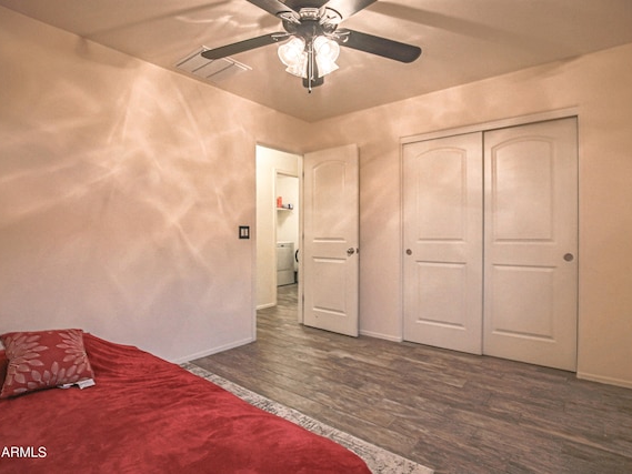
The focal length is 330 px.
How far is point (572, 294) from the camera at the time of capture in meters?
2.64

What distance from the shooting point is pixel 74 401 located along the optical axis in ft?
4.38

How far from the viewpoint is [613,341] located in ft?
7.97

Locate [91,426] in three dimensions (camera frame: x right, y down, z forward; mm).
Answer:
(-761, 646, 1148)

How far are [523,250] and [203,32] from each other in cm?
303

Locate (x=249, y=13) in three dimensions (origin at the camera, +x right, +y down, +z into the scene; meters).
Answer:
(-0.41, -1.39, 2.09)

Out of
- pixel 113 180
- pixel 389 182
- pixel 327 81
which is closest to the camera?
pixel 113 180

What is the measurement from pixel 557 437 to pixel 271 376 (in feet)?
6.14

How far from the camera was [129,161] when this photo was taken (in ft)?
8.54

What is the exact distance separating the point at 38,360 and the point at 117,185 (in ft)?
4.71

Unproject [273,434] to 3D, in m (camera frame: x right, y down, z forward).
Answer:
(-0.13, 0.64, 1.08)

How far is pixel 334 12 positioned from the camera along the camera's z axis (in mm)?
1556

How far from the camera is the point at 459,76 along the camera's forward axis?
2920 mm

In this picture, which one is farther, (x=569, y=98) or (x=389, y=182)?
(x=389, y=182)

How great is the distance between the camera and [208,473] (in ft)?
2.98

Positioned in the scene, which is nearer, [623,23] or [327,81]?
[623,23]

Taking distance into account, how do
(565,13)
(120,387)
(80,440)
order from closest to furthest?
(80,440), (120,387), (565,13)

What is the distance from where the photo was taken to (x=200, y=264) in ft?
10.1

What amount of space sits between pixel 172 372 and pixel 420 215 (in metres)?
2.65

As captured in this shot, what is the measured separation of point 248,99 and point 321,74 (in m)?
1.77

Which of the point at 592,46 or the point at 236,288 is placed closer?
the point at 592,46

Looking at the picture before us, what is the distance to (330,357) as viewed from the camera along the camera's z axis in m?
3.04

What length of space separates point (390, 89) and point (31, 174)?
2.91 meters
